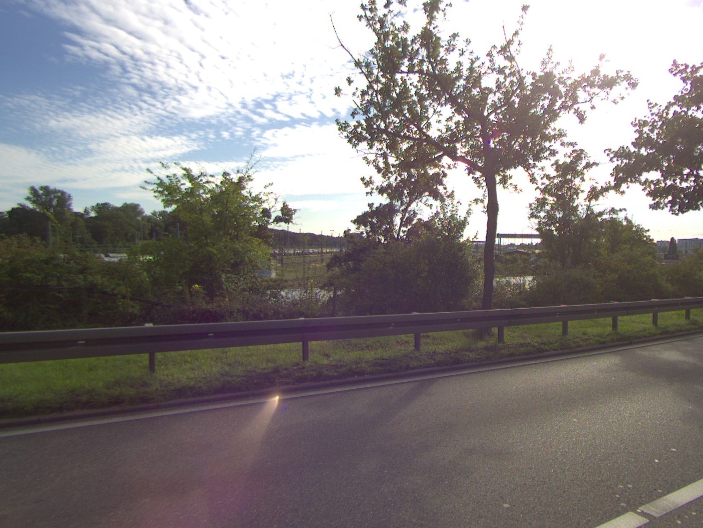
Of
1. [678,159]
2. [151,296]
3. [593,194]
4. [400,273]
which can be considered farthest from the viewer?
[593,194]

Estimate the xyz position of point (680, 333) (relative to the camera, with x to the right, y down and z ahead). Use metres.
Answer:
(7.83, 1.57, 10.09)

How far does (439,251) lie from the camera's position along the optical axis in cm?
1244

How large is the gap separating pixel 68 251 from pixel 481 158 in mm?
8600

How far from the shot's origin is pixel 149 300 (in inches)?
365

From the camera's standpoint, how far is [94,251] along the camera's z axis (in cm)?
1061

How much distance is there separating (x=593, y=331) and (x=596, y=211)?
12705 millimetres

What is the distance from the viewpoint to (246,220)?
11594 mm

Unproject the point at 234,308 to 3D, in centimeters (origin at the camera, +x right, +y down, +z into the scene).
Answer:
(-252, 94, 999)

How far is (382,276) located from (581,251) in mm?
13278

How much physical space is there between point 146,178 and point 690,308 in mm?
16630

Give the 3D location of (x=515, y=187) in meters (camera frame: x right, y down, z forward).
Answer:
(4.12, -1.84, 10.99)

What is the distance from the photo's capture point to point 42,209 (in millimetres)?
9156

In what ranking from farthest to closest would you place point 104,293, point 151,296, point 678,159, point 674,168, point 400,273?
point 674,168
point 678,159
point 400,273
point 151,296
point 104,293

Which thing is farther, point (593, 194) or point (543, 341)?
point (593, 194)

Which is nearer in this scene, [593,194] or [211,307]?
[211,307]

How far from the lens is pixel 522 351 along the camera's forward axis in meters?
7.58

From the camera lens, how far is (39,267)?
29.6 feet

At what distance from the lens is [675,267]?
22.0 metres

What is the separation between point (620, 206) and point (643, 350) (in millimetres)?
13902

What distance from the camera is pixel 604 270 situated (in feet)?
58.9

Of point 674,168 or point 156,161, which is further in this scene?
point 674,168

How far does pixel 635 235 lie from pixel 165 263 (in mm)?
22846
